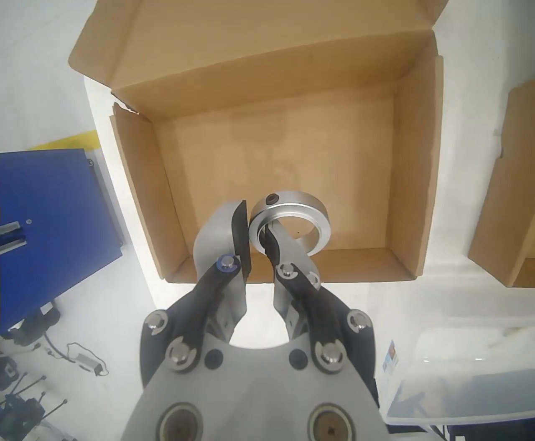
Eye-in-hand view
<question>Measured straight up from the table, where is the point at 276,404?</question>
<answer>0.238m</answer>
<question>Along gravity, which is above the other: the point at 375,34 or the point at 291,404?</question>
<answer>The point at 291,404</answer>
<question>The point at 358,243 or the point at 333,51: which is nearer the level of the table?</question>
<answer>The point at 358,243</answer>
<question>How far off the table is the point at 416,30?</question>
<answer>0.065m</answer>
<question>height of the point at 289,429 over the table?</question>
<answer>0.242m</answer>
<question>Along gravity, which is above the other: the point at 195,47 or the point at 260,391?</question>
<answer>The point at 260,391</answer>
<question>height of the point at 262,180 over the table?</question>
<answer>0.000m</answer>
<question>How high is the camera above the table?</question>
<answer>0.269m</answer>
